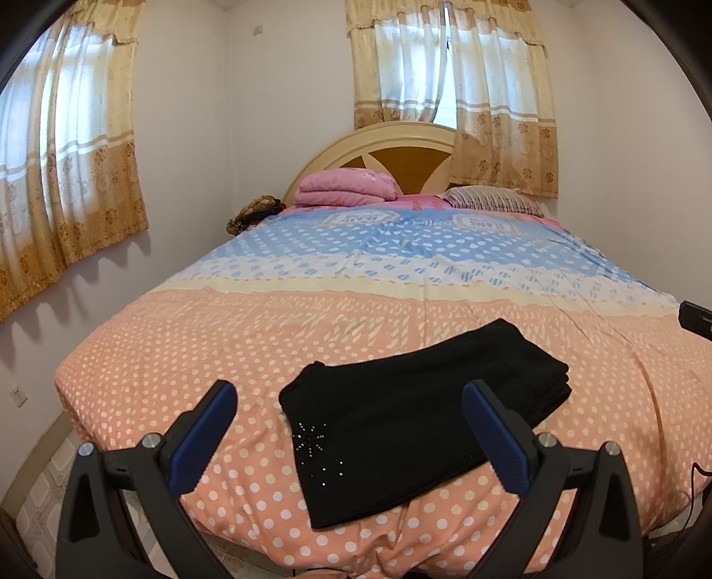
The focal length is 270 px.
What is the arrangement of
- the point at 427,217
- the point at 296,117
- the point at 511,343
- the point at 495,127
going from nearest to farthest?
the point at 511,343 → the point at 427,217 → the point at 495,127 → the point at 296,117

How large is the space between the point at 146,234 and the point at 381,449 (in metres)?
1.683

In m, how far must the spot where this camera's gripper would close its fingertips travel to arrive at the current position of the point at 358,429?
0.128

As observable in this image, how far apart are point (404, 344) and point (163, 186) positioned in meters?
1.726

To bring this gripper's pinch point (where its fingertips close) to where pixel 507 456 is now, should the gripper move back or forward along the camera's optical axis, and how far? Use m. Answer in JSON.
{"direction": "back", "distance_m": 0.067}

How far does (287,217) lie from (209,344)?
1.025m

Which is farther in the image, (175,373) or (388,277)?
(388,277)

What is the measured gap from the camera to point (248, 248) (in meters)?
0.862

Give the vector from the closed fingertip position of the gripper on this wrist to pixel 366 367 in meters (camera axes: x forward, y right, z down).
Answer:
(0.157, 0.021, 0.031)

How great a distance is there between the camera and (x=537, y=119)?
122.0 centimetres

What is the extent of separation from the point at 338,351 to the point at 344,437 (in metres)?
0.164

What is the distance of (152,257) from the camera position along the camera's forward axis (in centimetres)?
131.7

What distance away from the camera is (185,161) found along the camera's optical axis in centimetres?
142.6

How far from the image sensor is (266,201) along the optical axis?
1.716 meters

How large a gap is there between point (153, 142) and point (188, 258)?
0.836m

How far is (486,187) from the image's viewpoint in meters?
1.452

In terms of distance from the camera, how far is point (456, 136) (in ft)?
4.744

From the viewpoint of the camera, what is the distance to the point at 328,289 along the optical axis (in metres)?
0.546

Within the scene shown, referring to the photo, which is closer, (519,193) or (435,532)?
(435,532)

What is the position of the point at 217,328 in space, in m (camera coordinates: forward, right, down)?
(0.443, -0.229, 0.041)

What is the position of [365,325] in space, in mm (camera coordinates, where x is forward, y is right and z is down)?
(432, 29, 31)

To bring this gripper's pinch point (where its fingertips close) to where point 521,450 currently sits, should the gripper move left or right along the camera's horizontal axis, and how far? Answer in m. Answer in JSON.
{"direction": "right", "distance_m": 0.050}

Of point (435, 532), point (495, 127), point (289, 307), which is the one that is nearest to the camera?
point (435, 532)

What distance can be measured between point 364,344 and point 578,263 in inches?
30.05

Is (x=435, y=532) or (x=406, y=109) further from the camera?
(x=406, y=109)

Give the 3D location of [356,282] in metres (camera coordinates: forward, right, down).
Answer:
(0.566, 0.018, -0.048)

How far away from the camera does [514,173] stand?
1468 millimetres
